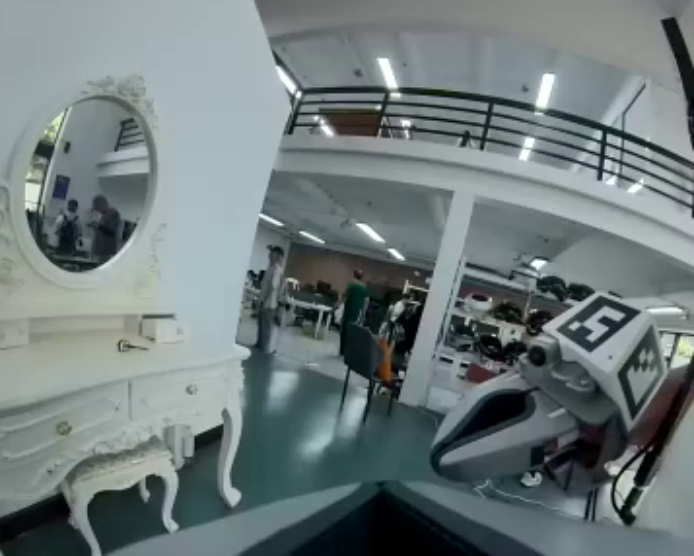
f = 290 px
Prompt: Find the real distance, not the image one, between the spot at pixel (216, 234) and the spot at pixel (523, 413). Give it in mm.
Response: The distance is about 989mm.

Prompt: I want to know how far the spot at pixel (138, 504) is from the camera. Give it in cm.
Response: It's about 83.0cm away.

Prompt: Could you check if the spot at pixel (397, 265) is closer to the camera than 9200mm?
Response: yes

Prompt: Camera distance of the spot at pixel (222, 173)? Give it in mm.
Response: It's about 917mm away.

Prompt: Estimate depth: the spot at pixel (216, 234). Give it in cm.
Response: About 95.5cm.

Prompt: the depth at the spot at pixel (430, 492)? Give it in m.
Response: Somewhere near 0.082m.

